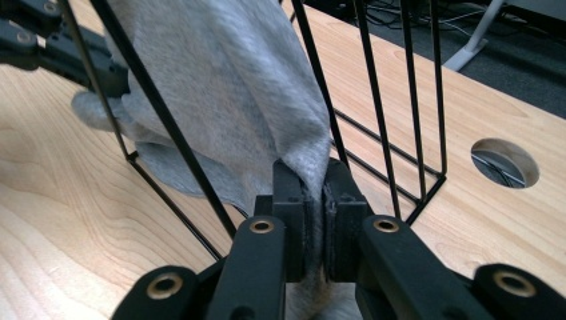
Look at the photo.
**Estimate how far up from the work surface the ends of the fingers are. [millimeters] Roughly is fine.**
95

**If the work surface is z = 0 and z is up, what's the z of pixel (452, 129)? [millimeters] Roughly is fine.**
0

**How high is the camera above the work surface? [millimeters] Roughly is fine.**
189

